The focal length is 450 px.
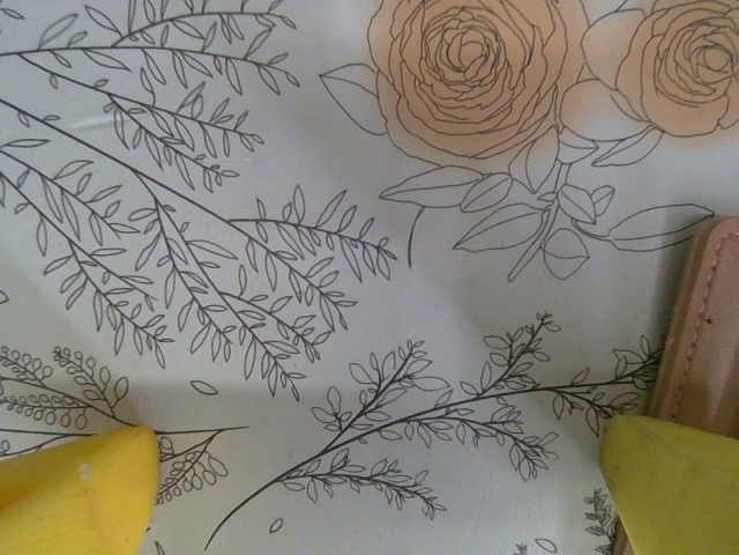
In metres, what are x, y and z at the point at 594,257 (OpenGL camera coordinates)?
(0.043, 0.004, -0.088)

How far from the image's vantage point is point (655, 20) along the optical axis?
8.2cm

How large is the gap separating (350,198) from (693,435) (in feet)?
0.249

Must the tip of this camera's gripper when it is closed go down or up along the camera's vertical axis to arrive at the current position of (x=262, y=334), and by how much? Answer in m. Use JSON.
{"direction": "up", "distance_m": 0.023}

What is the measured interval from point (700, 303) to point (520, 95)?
0.053 metres

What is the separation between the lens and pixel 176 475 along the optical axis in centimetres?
9.5

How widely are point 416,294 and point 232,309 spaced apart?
37 mm

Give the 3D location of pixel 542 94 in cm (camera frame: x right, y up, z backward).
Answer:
(3.2, 3.5, -8.4)

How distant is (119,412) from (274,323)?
3.8 centimetres

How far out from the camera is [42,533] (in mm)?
63

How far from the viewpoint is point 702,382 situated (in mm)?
88

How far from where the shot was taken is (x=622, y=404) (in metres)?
0.092

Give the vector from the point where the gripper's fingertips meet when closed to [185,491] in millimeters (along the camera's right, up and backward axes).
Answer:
(-42, -11, -2)

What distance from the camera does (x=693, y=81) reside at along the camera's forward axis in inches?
3.29

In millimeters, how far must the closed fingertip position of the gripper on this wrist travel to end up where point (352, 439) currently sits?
6

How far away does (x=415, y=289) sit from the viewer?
0.089 metres

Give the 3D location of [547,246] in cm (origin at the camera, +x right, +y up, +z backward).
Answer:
(3.4, 0.6, -8.8)

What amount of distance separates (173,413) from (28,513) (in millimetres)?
33

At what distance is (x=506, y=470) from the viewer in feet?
0.308

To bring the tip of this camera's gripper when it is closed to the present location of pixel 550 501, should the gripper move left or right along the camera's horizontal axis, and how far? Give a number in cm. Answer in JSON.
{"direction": "right", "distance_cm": 3.6}

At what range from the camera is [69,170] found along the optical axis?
0.286 ft

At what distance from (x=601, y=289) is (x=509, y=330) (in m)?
0.020
